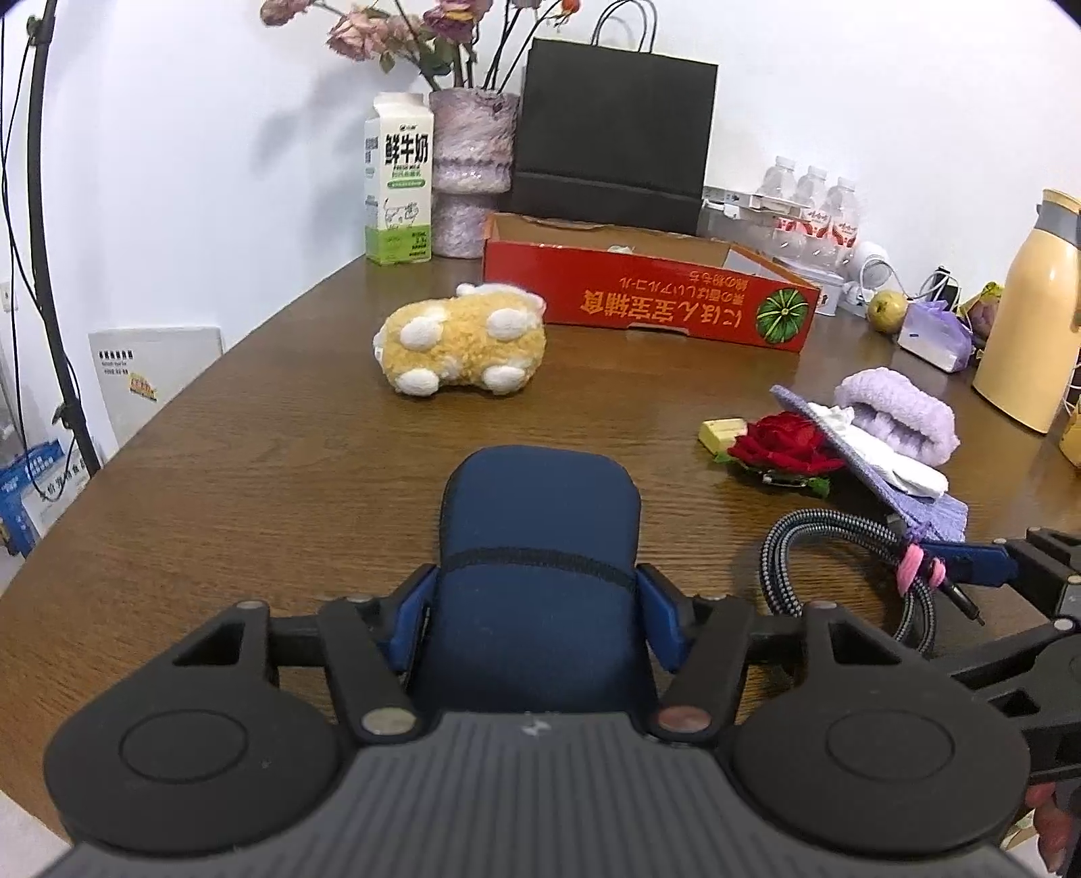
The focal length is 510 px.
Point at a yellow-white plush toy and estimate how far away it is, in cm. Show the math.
Location: (482, 336)
Opposite edges: (373, 341), (544, 337)
Size in pixels = sqrt((544 - 373)^2 + (341 - 337)^2) = 171 px
True size: about 10.4 cm
Depth = focal length * true size / size in pixels = 510 * 10.4 / 171 = 31.0 cm
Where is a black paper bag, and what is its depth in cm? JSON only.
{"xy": [613, 126], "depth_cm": 55.8}
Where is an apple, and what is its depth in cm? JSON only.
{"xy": [887, 309], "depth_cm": 60.4}
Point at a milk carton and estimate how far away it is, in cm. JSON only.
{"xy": [399, 129], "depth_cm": 51.4}
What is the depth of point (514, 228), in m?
0.593
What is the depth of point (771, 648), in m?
0.090
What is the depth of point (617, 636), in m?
0.122
